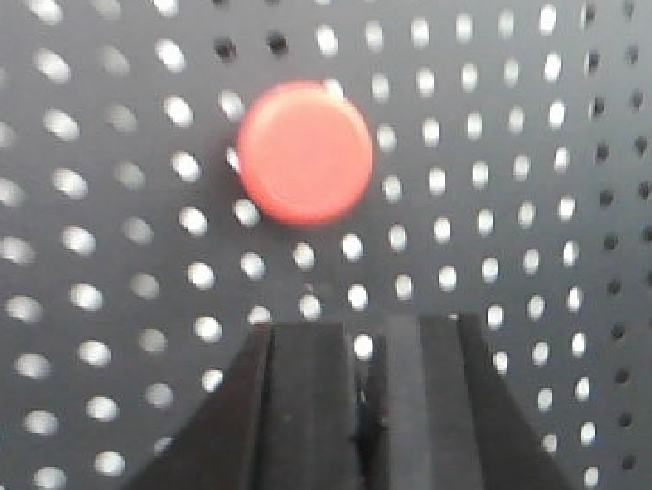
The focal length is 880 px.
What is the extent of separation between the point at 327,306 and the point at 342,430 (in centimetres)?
17.4

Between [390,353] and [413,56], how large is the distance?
0.174m

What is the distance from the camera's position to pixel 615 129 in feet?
0.961

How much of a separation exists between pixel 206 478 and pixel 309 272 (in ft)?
0.603

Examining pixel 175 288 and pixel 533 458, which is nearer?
pixel 533 458

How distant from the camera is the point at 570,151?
11.34 inches

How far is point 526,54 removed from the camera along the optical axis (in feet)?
0.898

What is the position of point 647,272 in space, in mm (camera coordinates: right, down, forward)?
(114, 10, 312)

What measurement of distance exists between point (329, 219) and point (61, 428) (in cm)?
9.1

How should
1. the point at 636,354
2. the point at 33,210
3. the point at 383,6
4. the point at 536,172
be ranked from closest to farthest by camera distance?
1. the point at 33,210
2. the point at 383,6
3. the point at 536,172
4. the point at 636,354

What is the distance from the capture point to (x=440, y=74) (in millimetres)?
265

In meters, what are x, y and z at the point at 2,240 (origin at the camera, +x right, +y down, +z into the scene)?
(-0.084, -0.002, 0.234)

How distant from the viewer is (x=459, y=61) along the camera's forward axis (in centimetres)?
26.7

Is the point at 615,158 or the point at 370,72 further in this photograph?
the point at 615,158

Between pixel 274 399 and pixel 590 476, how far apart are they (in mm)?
247

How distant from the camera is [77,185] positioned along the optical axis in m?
0.239

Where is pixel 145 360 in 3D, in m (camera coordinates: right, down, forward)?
(-0.050, 0.032, 0.252)

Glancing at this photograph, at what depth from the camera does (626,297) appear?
1.008 feet

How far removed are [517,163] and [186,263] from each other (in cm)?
11.1

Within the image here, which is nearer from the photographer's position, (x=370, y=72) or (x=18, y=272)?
(x=18, y=272)

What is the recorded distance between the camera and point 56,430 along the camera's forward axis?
9.72 inches

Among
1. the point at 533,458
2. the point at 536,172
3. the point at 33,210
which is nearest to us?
the point at 533,458

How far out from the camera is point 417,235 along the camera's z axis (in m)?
0.274
